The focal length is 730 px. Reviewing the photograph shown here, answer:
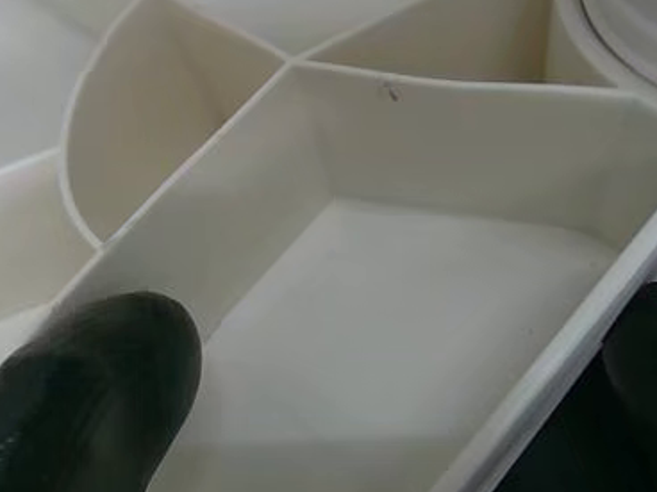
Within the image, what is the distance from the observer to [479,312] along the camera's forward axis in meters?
0.11

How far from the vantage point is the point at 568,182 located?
10.6 cm

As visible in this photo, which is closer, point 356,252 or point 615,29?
point 615,29

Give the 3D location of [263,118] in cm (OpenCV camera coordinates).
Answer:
(-1.0, -2.0, 11.4)

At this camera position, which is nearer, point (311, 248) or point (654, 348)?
point (654, 348)

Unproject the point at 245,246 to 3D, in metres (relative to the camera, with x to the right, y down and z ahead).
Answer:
(-0.014, 0.000, 0.122)

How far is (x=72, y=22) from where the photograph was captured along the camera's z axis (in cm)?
17.4

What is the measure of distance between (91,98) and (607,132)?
3.16 inches

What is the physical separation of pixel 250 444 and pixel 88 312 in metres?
0.04

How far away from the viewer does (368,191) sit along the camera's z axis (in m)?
0.13

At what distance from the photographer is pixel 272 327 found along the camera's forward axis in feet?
0.40

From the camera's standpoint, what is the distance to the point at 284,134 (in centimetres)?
11.9

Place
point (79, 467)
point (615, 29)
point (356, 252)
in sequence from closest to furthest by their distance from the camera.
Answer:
point (79, 467), point (615, 29), point (356, 252)

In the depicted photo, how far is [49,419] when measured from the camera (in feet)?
0.21

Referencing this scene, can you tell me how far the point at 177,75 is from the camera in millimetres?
132

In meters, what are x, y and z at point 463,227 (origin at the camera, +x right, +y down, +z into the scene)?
(0.023, -0.003, 0.123)

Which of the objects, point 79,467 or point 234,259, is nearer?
point 79,467

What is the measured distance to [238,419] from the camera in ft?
0.37

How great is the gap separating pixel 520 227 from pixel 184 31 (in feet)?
0.22

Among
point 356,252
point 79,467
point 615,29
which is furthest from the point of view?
point 356,252
